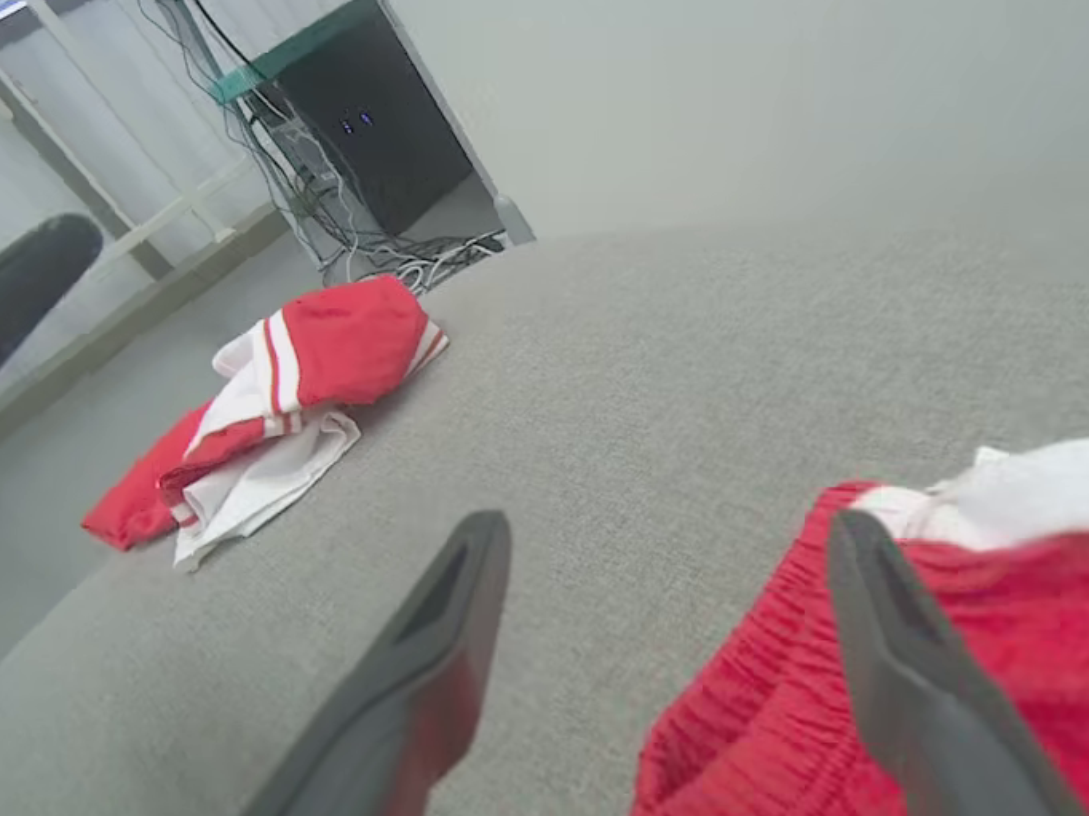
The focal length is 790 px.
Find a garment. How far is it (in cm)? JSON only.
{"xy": [350, 339], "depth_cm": 39.1}
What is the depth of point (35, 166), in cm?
257.7
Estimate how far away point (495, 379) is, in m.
0.38
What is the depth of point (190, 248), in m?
2.96
